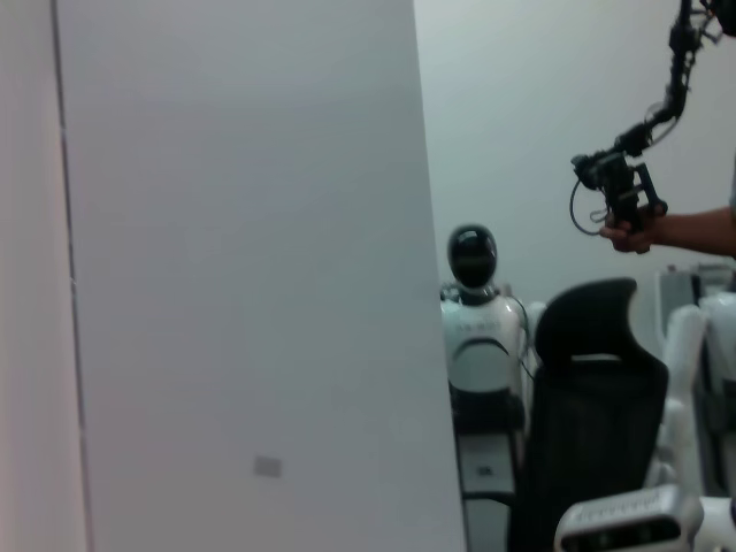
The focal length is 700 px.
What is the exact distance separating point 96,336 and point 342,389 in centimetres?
26.2

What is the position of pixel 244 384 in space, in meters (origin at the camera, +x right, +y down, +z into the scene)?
(-0.121, 0.111, 0.732)

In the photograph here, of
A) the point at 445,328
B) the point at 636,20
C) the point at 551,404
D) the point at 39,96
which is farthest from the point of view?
the point at 636,20

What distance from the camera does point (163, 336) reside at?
734mm

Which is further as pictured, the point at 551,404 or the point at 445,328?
the point at 445,328

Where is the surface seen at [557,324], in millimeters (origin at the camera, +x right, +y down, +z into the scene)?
(514, 120, 1836)

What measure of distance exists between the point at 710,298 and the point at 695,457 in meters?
0.55

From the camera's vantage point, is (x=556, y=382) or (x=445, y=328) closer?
(x=556, y=382)

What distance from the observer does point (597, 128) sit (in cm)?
259.2

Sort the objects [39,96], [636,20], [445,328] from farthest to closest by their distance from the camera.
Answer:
[636,20]
[445,328]
[39,96]

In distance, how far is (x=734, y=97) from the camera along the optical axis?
2578 mm

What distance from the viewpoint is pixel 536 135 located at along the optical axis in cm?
258.8

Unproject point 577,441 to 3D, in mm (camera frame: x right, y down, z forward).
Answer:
(558, 416, 1808)

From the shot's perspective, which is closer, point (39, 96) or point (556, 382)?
point (39, 96)

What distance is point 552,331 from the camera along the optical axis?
1.85 metres

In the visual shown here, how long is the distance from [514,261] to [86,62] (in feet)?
6.59

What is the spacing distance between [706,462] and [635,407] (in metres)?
0.93

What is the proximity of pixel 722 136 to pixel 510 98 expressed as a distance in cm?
78.1

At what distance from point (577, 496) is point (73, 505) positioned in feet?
4.49

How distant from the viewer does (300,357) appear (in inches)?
28.88

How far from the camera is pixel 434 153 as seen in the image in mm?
2569

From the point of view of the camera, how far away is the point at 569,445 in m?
1.81

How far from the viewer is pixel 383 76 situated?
2.443 ft
